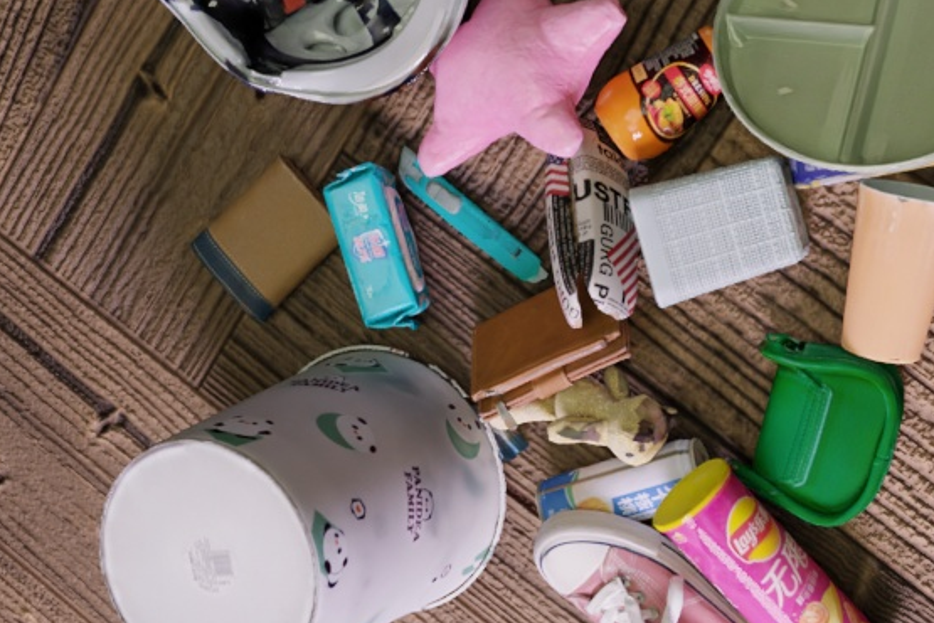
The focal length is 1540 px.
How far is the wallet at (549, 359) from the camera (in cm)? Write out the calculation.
Endpoints: (471, 398), (625, 323)
Actual span ≈ 13.1 cm
Span in the image = √((625 − 471)² + (398 − 323)²) = 171 px
Depth = focal length × actual span ÷ span in the image = 1540 × 13.1 ÷ 171 = 118.0 cm
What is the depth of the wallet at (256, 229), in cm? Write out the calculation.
Endpoints: (221, 284), (315, 194)
Actual span ≈ 10.7 cm
Span in the image = √((315 − 221)² + (284 − 194)²) = 130 px
Depth = focal length × actual span ÷ span in the image = 1540 × 10.7 ÷ 130 = 126.8 cm
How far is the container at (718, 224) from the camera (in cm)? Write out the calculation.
Endpoints: (640, 250), (801, 207)
Actual span ≈ 12.3 cm
Span in the image = √((801 − 640)² + (250 − 207)²) = 167 px
Depth = focal length × actual span ÷ span in the image = 1540 × 12.3 ÷ 167 = 113.4 cm
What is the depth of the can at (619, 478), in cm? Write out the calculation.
Endpoints: (537, 507), (709, 456)
Actual span ≈ 14.2 cm
Span in the image = √((709 − 537)² + (507 − 456)²) = 179 px
Depth = focal length × actual span ÷ span in the image = 1540 × 14.2 ÷ 179 = 122.2 cm
